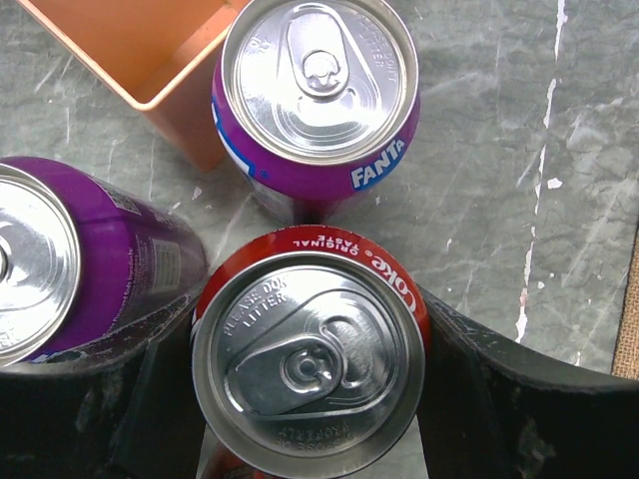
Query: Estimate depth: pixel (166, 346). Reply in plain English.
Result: It's about 3.3 inches away.
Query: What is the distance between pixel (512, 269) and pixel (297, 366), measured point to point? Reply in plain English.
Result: It comes to 6.9 inches.
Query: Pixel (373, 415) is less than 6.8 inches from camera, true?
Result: yep
